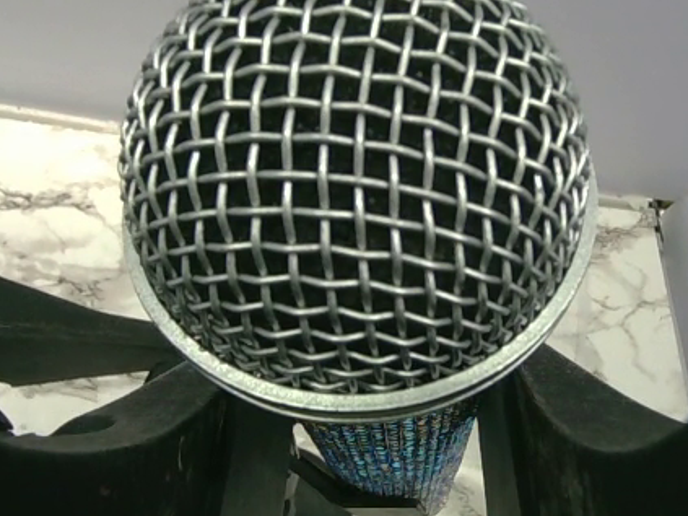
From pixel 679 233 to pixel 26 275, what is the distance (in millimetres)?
601

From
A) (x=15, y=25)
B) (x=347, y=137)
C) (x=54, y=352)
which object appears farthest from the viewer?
(x=15, y=25)

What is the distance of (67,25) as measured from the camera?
0.492m

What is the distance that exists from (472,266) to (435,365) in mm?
13

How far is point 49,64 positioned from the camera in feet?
1.749

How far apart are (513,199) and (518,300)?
0.47 inches

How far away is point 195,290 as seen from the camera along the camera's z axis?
73 mm

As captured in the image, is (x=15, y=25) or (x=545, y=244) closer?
(x=545, y=244)

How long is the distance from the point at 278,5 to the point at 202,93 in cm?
1.3

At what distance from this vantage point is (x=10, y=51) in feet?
1.716

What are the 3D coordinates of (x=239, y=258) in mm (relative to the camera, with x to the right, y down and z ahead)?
(-11, 0, 68)

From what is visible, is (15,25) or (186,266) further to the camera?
(15,25)

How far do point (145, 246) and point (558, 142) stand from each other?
0.162 feet

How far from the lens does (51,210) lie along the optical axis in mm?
540

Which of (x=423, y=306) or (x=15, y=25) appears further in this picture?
(x=15, y=25)

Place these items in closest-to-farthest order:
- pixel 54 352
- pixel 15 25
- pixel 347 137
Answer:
pixel 347 137 → pixel 54 352 → pixel 15 25

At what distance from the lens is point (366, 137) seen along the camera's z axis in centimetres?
6.5

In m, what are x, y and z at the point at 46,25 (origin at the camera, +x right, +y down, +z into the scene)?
(-0.223, -0.175, 0.494)

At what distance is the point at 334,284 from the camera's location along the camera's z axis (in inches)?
2.64

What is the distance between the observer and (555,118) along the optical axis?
7.2cm

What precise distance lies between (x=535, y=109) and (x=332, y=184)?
0.083ft

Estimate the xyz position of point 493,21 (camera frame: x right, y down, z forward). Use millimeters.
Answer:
(17, -27, 70)

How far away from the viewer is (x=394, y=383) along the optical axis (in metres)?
0.075
